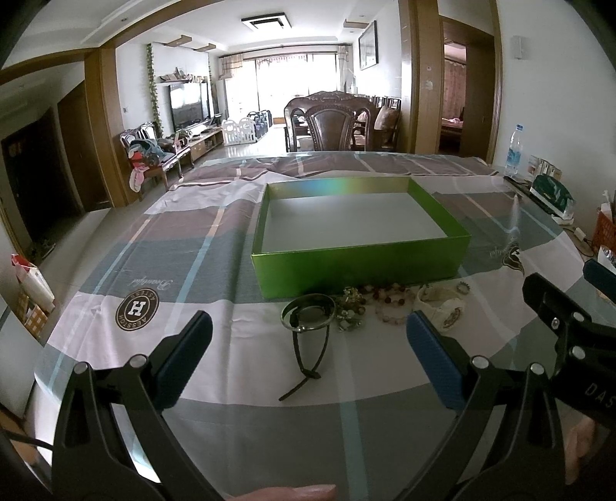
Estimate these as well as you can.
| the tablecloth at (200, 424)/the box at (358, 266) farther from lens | the box |
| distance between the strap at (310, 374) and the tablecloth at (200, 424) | 12.3 centimetres |
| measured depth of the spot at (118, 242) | 41.4 centimetres |
